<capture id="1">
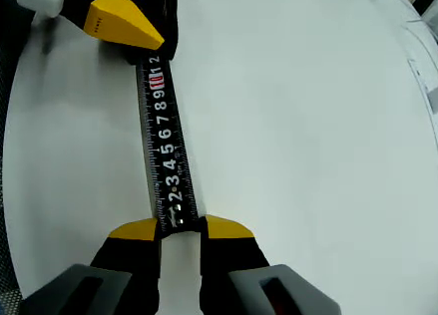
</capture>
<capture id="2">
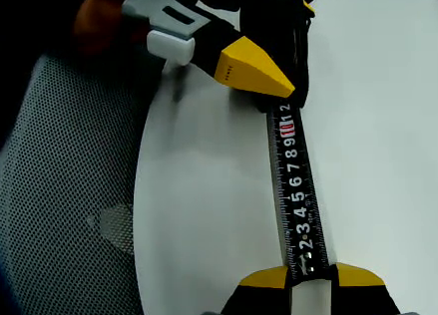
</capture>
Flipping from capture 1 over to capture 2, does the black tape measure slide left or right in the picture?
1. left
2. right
2. right

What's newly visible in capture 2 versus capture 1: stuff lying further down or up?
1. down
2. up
2. up

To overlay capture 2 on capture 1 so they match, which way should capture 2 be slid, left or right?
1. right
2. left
2. left

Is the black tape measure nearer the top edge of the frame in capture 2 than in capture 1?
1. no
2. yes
1. no

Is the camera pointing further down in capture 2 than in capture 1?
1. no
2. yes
1. no

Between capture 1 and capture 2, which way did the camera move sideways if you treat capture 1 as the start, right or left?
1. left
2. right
1. left

